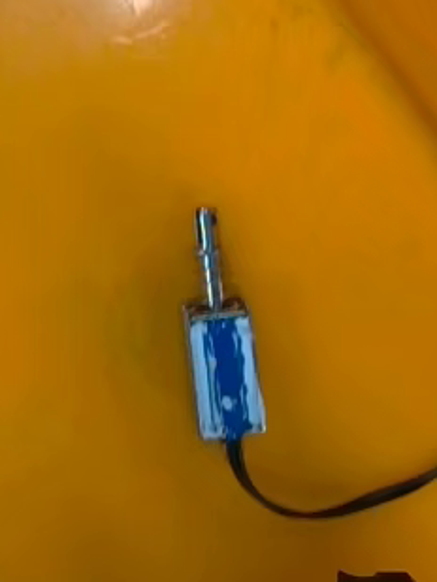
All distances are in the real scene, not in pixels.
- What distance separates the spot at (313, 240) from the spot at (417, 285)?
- 29 millimeters.
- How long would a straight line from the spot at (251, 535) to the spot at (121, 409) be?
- 49 millimeters.
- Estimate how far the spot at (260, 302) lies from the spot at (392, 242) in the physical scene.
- 35 millimeters.
